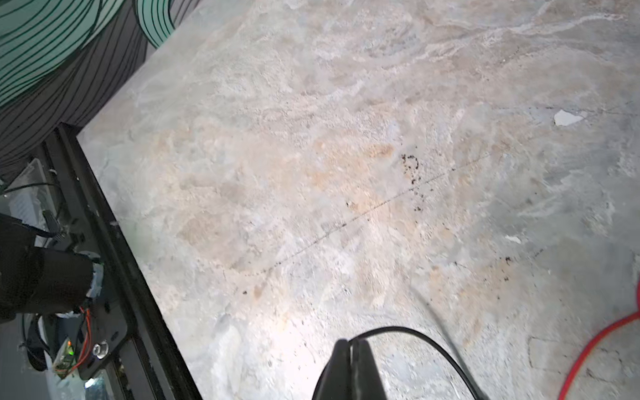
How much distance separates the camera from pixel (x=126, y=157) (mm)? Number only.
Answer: 474
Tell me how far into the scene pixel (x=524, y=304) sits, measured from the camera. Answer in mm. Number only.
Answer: 224
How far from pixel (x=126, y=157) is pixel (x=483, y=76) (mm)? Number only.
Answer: 484
